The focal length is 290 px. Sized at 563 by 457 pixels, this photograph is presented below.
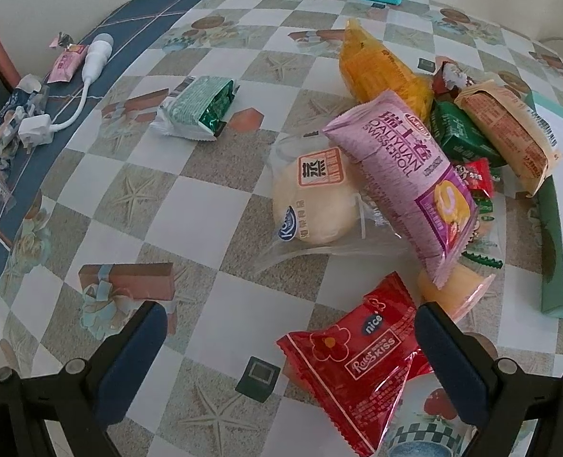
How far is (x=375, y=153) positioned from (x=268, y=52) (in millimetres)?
233

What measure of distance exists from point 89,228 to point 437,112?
30.2 cm

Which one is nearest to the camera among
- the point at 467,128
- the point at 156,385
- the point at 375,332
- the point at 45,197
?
the point at 375,332

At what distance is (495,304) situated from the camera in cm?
16.1

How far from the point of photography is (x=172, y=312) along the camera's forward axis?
18.3 cm

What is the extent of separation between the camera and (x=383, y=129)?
136mm

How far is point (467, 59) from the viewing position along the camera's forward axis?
0.268 m

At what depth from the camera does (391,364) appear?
0.119 meters

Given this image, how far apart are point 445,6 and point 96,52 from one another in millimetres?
572

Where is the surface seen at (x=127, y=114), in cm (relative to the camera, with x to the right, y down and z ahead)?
(-17.0, -12.5, 27.4)

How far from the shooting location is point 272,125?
0.792 feet

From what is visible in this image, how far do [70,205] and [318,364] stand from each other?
0.260 m

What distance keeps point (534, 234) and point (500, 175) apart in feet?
0.198

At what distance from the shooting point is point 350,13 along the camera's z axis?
1.067ft

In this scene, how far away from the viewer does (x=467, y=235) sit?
0.489 ft

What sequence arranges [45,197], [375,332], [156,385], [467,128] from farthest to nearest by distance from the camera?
1. [45,197]
2. [467,128]
3. [156,385]
4. [375,332]

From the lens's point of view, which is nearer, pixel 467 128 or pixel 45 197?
pixel 467 128

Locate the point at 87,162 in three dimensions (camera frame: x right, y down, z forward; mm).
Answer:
(-203, -67, 251)

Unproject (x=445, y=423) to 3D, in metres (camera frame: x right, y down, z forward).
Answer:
(0.101, 0.123, 0.132)

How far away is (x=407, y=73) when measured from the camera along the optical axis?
0.576 feet

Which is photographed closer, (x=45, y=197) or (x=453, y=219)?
(x=453, y=219)

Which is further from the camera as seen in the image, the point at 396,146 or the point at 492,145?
the point at 492,145

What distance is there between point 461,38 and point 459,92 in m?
0.210
